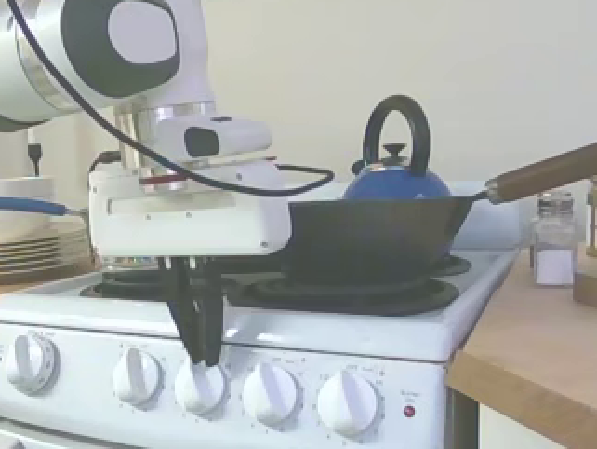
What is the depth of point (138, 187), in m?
0.639
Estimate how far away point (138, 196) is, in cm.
64.4
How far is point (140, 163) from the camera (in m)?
0.598
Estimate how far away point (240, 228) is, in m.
0.582
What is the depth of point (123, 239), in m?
0.661
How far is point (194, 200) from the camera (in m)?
0.608
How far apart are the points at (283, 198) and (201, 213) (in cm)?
6.8
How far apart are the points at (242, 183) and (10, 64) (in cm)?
19.1
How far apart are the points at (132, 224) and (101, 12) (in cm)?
20.6
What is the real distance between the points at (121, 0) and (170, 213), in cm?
18.4
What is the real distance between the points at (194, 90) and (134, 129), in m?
0.057
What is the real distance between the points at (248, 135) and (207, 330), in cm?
17.6
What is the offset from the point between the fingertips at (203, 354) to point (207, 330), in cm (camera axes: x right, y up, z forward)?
0.4, 2.3, -1.6
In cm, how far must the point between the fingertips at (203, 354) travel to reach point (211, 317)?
3.8
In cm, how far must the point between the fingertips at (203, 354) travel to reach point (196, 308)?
4.8
